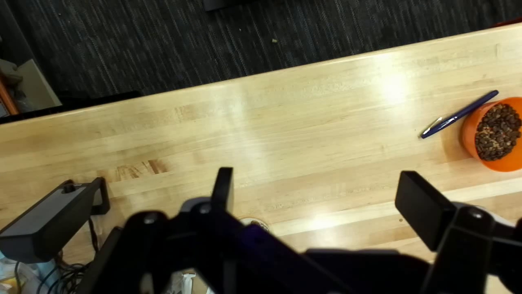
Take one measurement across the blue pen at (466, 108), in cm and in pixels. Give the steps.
Physical size ~ 14.0 cm
Edges: (420, 135), (497, 90)
Size in pixels = sqrt((497 - 420)**2 + (135 - 90)**2) = 89 px
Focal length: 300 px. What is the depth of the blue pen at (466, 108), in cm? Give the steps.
Distance from the camera = focal length * physical size / size in pixels = 300 * 14.0 / 89 = 47.2 cm
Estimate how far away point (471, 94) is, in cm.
49.9
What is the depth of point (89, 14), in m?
1.289
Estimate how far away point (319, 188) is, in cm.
52.9
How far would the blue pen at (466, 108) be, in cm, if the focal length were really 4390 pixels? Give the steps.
Distance from the camera = focal length * physical size / size in pixels = 4390 * 14.0 / 89 = 690.6 cm
